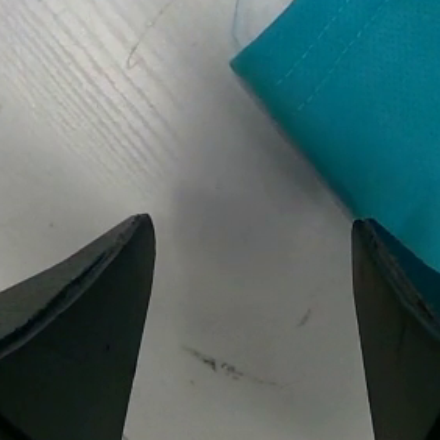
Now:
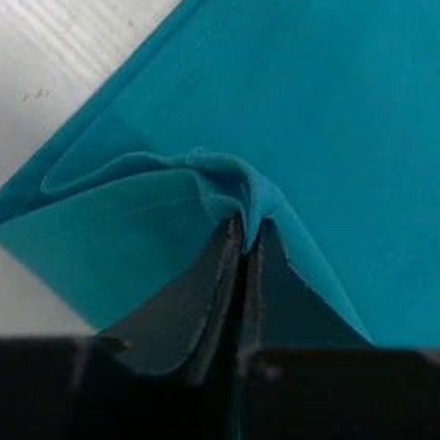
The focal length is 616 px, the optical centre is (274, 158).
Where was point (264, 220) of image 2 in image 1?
on the gripper
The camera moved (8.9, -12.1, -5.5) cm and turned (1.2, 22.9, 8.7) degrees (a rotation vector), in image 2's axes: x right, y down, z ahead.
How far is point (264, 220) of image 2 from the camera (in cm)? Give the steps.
Same point in image 1: it moves with the camera, so can't triangulate
Estimated depth ≈ 13.9 cm
